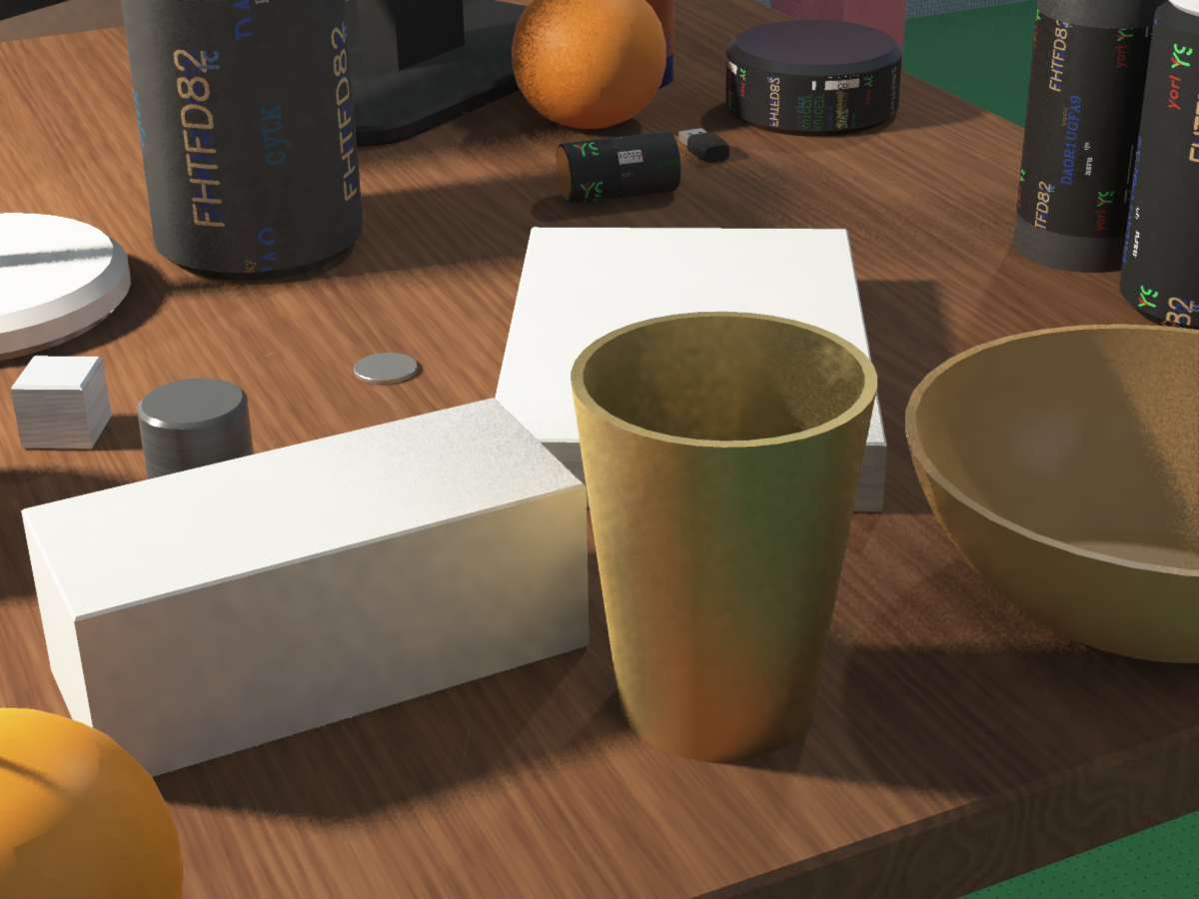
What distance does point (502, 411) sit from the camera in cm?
52.7

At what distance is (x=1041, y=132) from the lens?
0.73 meters

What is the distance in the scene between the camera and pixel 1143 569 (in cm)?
44.9

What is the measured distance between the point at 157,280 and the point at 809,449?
0.40 metres

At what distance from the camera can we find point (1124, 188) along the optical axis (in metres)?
0.72

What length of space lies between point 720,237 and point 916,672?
256 mm

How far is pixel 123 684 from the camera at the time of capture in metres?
0.45

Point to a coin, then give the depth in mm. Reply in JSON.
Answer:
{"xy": [385, 368], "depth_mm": 667}

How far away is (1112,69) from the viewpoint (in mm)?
699

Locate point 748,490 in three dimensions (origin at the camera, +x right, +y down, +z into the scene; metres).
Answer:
(0.034, 0.009, 0.421)

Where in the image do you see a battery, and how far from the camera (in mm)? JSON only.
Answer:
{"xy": [617, 167], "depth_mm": 802}

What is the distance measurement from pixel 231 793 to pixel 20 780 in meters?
0.10

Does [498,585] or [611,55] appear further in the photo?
[611,55]

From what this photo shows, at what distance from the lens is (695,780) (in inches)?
18.21

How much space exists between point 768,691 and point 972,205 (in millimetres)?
402

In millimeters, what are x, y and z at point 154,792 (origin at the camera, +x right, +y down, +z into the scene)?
(-92, 71, 384)

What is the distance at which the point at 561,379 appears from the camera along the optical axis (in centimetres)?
60.6

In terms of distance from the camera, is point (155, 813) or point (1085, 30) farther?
point (1085, 30)

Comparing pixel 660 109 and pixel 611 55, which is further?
pixel 660 109
